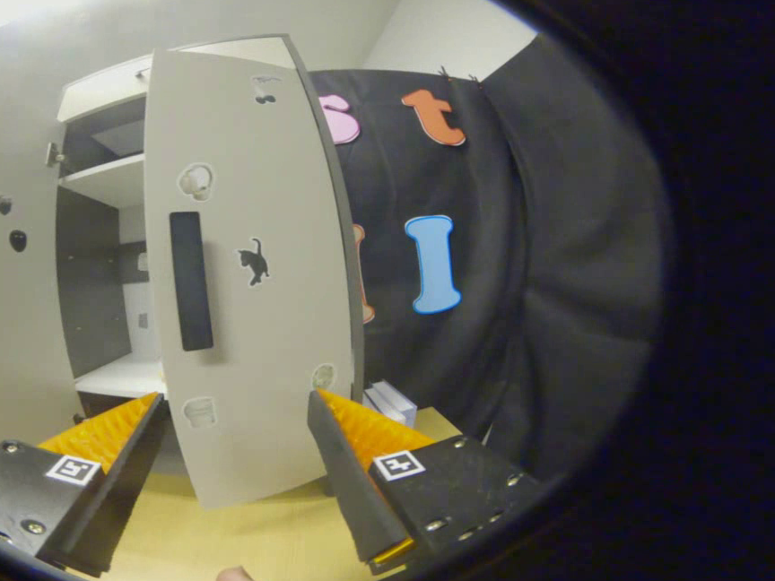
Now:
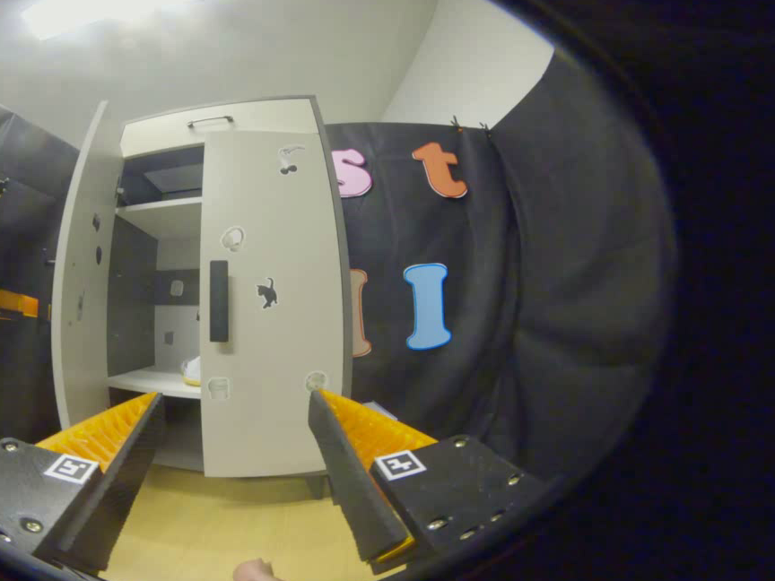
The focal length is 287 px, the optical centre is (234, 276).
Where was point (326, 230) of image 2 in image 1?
[320, 177]
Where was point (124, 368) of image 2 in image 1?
[94, 363]
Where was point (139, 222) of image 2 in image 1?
[90, 191]
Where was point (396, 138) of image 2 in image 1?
[382, 84]
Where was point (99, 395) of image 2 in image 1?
[64, 403]
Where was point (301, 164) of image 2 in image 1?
[280, 96]
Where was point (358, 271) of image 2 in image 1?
[355, 226]
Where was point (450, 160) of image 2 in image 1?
[444, 108]
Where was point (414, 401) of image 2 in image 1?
[425, 370]
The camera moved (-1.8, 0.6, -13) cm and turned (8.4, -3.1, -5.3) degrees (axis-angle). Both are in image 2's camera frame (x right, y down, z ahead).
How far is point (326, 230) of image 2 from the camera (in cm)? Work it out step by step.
Same point in image 1: (320, 177)
Lens distortion: too large to triangulate
Depth by eye ≈ 51.6 cm
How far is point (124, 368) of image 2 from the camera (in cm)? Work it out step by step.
Same point in image 1: (94, 363)
Lens distortion: too large to triangulate
Depth by eye ≈ 67.7 cm
